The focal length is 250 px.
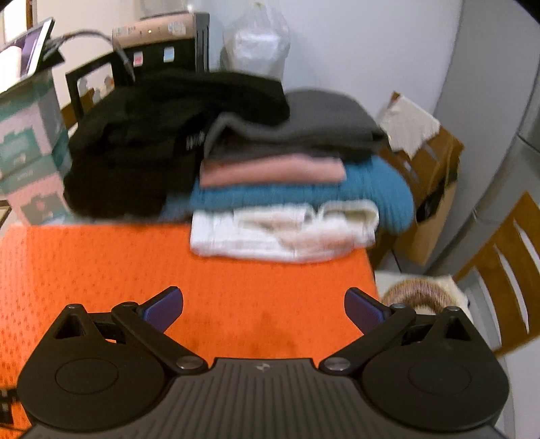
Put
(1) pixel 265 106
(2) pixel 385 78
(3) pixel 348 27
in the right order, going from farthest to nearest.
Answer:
1. (2) pixel 385 78
2. (3) pixel 348 27
3. (1) pixel 265 106

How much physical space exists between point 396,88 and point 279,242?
108.9cm

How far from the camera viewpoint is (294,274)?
38.5cm

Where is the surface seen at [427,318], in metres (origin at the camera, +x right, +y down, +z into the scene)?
(0.065, 0.032, 0.079)

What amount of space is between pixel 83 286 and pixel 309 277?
37.7 cm

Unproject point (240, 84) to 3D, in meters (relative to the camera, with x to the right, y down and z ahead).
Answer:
(-0.028, -0.204, 0.294)

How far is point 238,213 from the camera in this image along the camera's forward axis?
383mm

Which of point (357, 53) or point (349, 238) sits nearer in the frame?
point (349, 238)

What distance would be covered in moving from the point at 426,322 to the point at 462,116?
1311 mm

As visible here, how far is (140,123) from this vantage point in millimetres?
278

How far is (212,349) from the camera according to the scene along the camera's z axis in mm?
302

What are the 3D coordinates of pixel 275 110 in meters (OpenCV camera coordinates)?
(0.020, -0.170, 0.312)

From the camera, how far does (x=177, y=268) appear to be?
0.38 meters

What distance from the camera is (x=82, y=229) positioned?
0.42 m

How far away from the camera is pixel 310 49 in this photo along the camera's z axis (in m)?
0.82

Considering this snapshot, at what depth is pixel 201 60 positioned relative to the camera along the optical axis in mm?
703

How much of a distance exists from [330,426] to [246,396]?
19 millimetres

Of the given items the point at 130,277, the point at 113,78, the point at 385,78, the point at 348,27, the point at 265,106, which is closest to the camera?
the point at 265,106

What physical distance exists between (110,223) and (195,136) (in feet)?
0.87

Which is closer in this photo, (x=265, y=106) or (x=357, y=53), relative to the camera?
(x=265, y=106)

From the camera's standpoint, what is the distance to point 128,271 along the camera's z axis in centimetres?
37.0

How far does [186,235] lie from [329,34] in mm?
982

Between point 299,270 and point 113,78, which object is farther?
point 113,78
